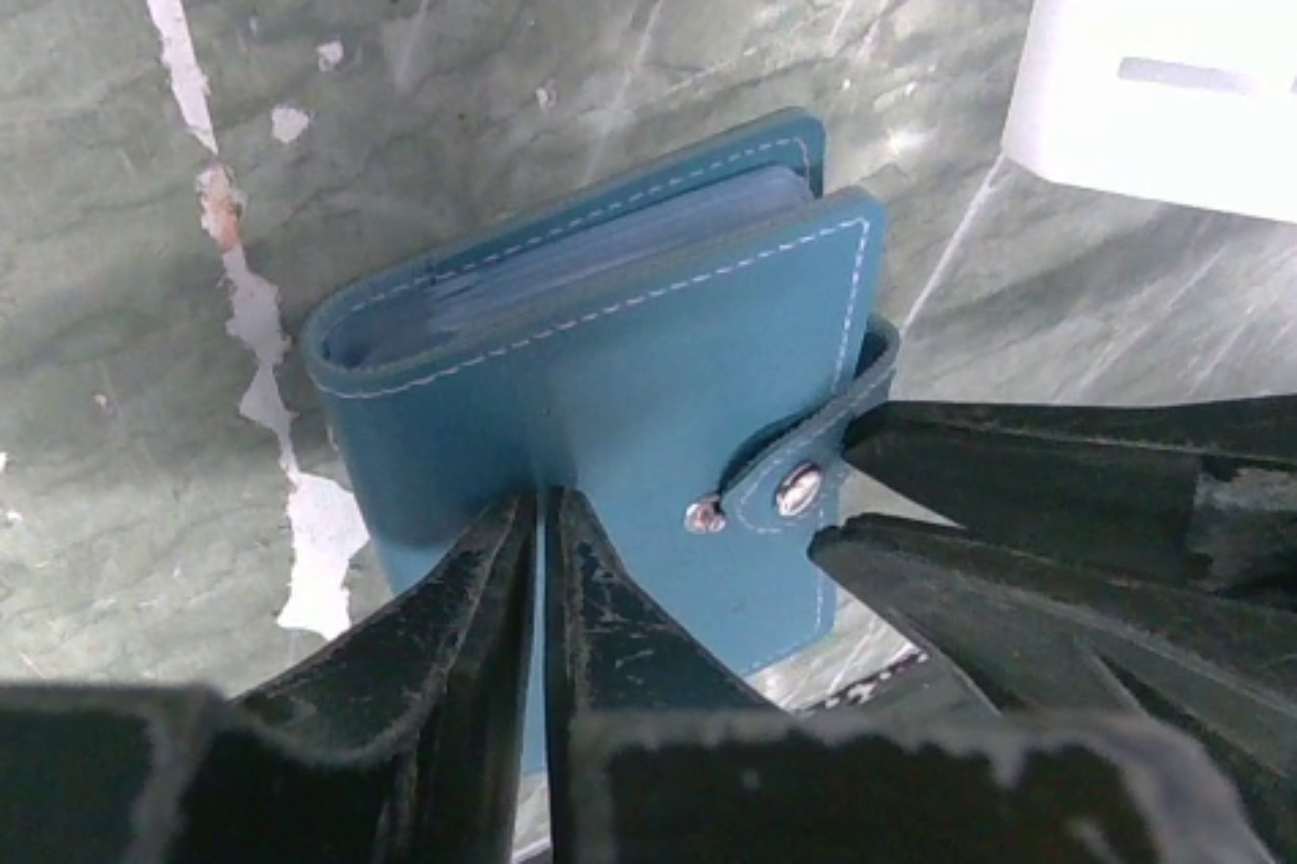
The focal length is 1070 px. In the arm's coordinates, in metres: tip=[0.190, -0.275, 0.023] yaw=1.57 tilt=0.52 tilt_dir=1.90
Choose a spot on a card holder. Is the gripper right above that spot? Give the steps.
Card holder: at (682, 385)
Going straight down, the gripper lands at: (527, 429)
Error right in the image ≈ 0.015 m
Error up in the image ≈ 0.018 m
Image right, in the arm's axes = (cos(yaw), sin(yaw)) = (cos(1.57), sin(1.57)) = (0.001, 1.000)
Image up, in the arm's axes = (-sin(yaw), cos(yaw)) = (-1.000, 0.001)
Move = error right × image right + error up × image up = 0.015 × (0.001, 1.000) + 0.018 × (-1.000, 0.001) = (-0.018, 0.015) m
New position = tip + move = (0.190, -0.275) + (-0.018, 0.015) = (0.172, -0.260) m
Distance to move = √((-0.018)² + 0.015²) = 0.023 m
Lined up (within 0.02 m)? 0.023 ≥ 0.02, so no
